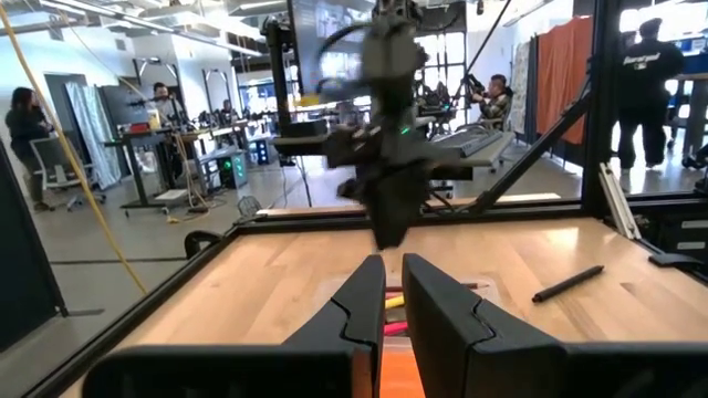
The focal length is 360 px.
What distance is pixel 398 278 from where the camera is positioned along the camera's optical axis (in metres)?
0.510

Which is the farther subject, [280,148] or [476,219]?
[280,148]

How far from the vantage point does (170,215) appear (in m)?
3.926

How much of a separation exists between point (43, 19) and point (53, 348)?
4.471 meters

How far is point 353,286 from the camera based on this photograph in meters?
0.081

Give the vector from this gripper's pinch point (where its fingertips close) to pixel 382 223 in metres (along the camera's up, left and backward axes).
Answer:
(-0.003, -0.016, -0.267)

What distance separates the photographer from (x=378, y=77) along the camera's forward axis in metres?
0.343

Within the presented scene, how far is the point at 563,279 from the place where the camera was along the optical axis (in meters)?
0.491

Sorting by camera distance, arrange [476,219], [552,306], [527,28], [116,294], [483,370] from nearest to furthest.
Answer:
[483,370]
[552,306]
[476,219]
[116,294]
[527,28]

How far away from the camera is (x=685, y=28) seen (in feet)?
10.837

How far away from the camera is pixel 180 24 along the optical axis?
473.0 cm

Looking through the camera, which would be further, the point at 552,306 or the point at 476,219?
the point at 476,219

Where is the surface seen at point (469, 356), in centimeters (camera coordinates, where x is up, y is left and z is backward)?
(-2.5, -1.8, -5.8)

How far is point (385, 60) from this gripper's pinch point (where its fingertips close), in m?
0.284

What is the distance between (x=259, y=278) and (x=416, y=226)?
0.329 m

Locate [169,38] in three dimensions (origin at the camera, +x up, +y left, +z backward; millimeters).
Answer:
(2192, 2494, -4731)

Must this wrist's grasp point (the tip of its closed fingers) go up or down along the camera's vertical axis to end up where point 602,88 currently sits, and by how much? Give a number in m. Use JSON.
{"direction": "up", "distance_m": 0.222}

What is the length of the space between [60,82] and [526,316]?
5.571m

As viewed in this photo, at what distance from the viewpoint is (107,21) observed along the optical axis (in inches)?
178.53

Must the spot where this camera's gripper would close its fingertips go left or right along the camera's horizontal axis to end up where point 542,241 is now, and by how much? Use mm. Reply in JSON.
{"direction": "right", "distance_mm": 309}

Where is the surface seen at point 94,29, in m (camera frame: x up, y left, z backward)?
(2.175, 3.292, -4.447)

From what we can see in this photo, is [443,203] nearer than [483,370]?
No

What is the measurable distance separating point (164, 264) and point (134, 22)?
11.766ft

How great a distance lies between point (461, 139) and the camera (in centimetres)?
122.0

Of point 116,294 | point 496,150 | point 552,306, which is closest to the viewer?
point 552,306

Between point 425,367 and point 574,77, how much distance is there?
419.8 centimetres

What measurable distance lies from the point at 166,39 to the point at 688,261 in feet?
18.553
